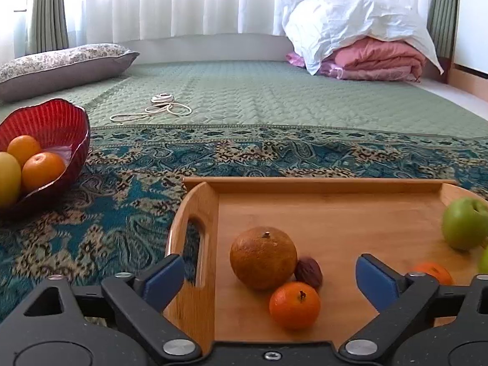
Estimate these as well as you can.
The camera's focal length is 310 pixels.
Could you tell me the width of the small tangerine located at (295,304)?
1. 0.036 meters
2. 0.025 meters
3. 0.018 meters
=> 1.
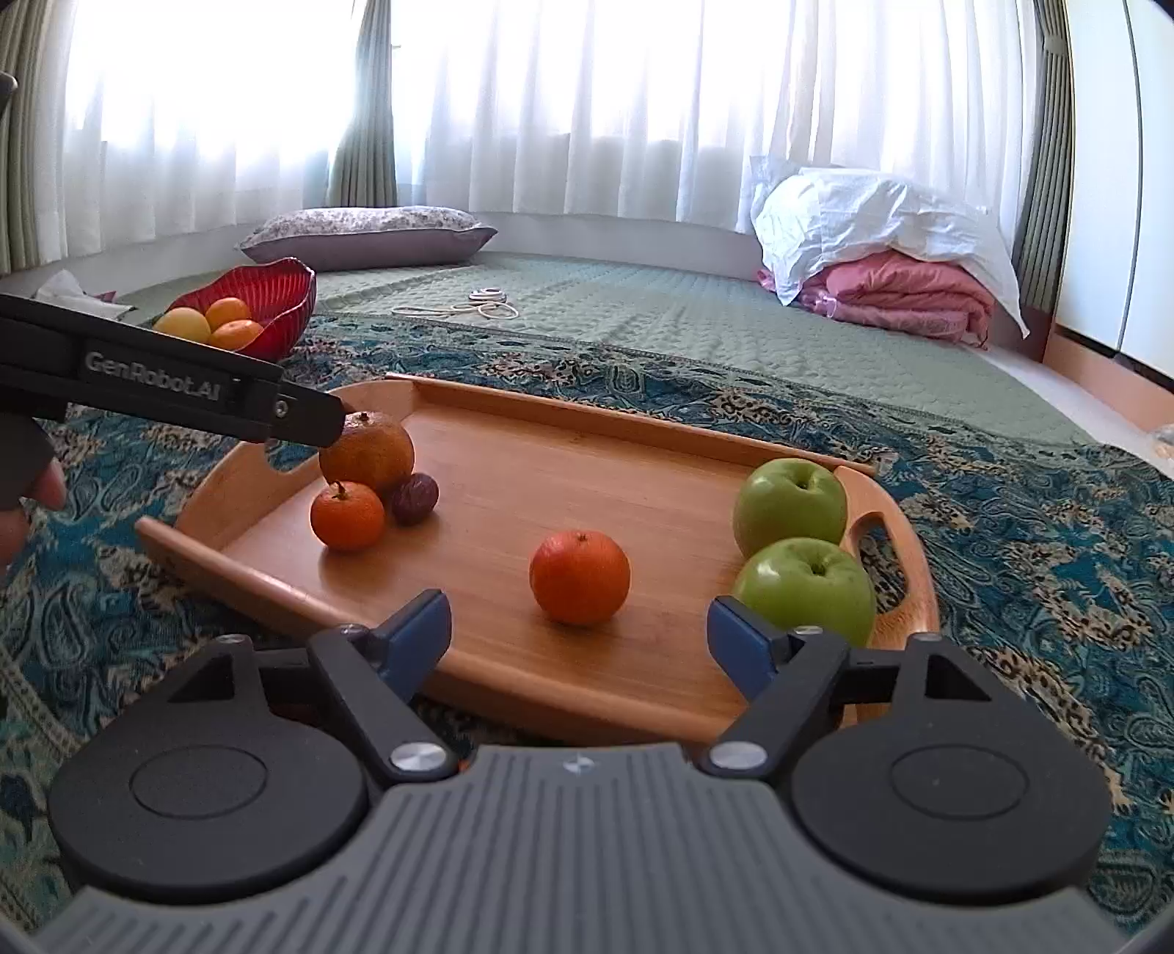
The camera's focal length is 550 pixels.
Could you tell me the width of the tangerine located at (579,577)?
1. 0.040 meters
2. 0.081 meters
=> 1.
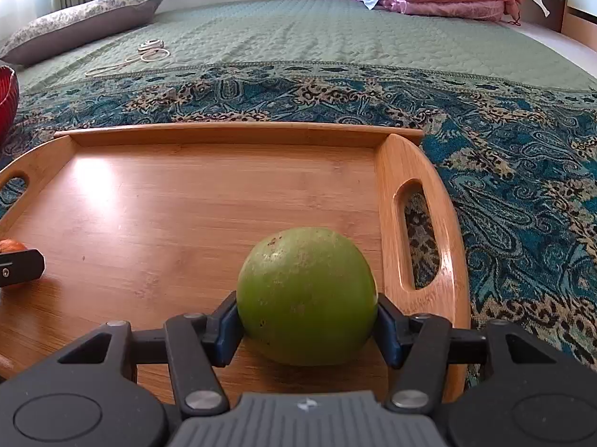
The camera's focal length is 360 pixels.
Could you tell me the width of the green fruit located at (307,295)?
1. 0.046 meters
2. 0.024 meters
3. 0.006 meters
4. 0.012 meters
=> 1.
